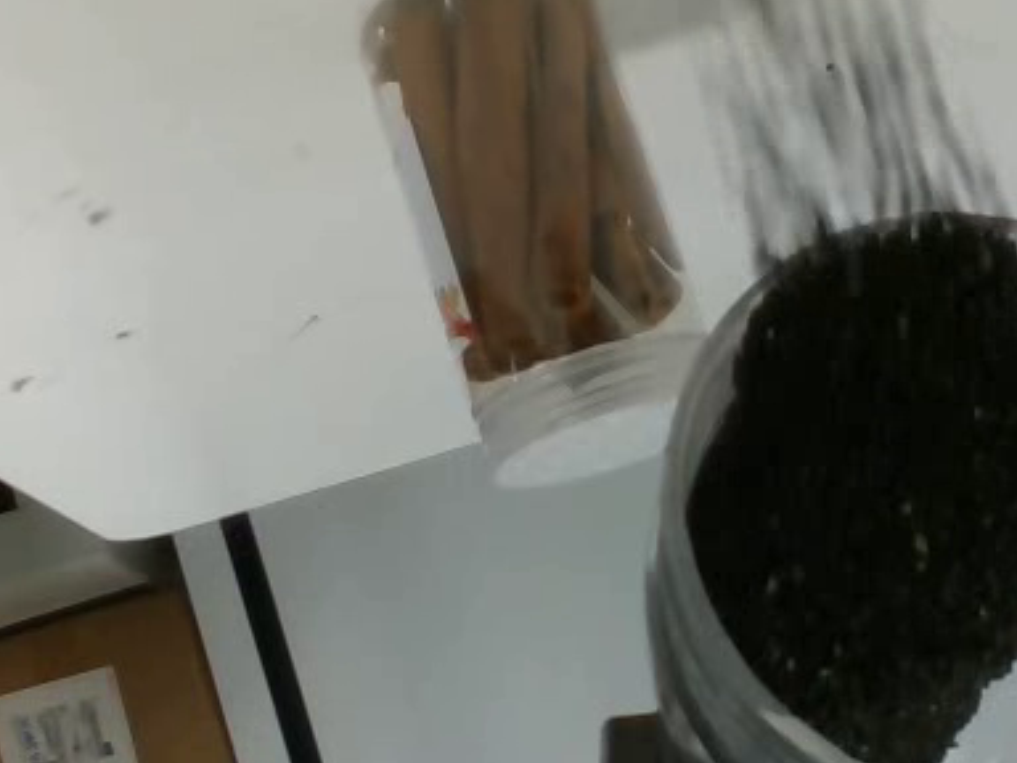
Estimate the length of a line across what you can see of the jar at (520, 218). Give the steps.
True span ~ 5.9 cm
Endpoints: (423, 247), (649, 180)
Span in pixels = sqrt((649 - 423)**2 + (247 - 180)**2) = 236 px
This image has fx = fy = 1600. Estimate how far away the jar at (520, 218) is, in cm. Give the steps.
Depth = focal length * true span / span in pixels = 1600 * 5.9 / 236 = 40.0 cm
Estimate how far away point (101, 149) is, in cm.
42.9
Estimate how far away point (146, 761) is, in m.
1.322
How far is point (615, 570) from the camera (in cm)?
116.2
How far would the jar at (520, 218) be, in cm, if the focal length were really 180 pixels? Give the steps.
Depth = focal length * true span / span in pixels = 180 * 5.9 / 236 = 4.5 cm
